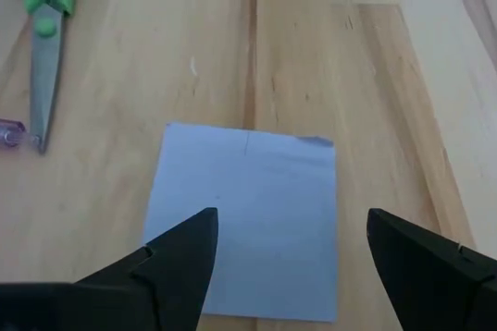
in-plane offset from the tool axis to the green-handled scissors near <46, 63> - 13.7 centimetres left / 5.3 centimetres up
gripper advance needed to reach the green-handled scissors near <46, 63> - 8.4 centimetres
